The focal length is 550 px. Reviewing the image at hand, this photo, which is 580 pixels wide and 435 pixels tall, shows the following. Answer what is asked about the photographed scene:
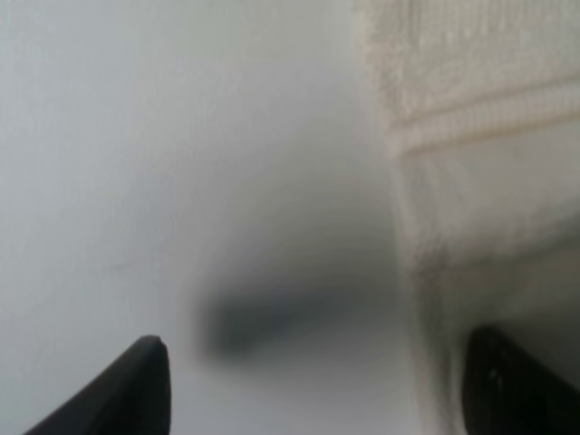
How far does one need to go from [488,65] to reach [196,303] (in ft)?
0.238

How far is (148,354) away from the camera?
10.8 cm

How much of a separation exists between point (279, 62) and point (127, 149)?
3.3 centimetres

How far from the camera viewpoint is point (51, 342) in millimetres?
122

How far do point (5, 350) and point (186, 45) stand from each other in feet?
0.264

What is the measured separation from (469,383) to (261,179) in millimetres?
63

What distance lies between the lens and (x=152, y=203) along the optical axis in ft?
0.348

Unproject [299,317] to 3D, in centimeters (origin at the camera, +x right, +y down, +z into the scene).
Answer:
(0.1, 2.1, 11.7)

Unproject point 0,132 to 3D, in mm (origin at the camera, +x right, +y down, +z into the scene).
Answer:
(-54, -16, 101)

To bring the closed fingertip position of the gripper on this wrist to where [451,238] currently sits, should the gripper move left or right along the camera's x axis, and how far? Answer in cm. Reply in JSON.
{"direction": "right", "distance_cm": 2.7}

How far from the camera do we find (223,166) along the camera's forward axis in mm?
102

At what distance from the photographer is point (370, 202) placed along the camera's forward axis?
0.341ft

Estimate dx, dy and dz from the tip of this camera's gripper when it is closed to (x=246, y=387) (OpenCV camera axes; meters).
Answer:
(-0.014, 0.008, 0.002)

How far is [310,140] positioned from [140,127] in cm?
3.1

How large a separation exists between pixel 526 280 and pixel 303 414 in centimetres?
5.8

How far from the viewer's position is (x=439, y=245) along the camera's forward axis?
109 mm

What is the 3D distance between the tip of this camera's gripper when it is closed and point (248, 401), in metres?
0.018

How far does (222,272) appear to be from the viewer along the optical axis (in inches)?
4.42

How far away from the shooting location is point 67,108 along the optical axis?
99 millimetres

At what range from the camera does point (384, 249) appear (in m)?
0.109

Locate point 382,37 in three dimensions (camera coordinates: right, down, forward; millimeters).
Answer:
(15, -31, 93)
